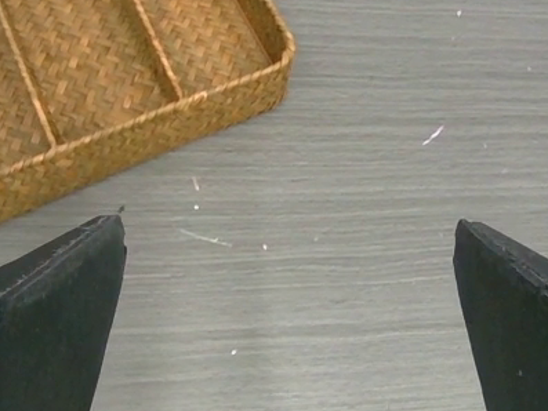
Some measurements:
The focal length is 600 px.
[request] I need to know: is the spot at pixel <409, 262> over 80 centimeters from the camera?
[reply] No
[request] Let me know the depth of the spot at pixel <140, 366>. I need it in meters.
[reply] Approximately 0.392 meters
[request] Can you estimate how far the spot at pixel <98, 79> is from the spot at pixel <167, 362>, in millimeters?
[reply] Approximately 210 millimeters
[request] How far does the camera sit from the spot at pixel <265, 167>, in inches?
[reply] Approximately 17.4 inches
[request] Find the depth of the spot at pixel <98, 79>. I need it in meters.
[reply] Approximately 0.443 meters
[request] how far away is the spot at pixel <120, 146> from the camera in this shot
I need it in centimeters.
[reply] Approximately 39.1 centimeters
